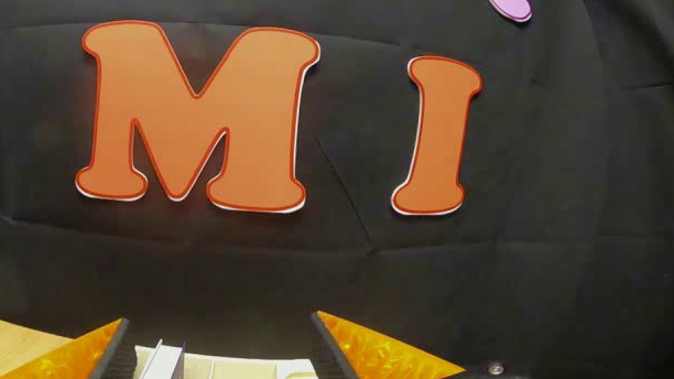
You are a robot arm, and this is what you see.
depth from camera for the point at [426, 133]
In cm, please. 58.6 centimetres
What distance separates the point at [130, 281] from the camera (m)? 0.525 metres
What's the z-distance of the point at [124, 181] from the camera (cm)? 45.6 centimetres
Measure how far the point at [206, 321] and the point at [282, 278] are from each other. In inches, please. 7.1 inches
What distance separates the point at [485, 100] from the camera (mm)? 628 millimetres
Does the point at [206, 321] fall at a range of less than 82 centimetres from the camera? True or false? true
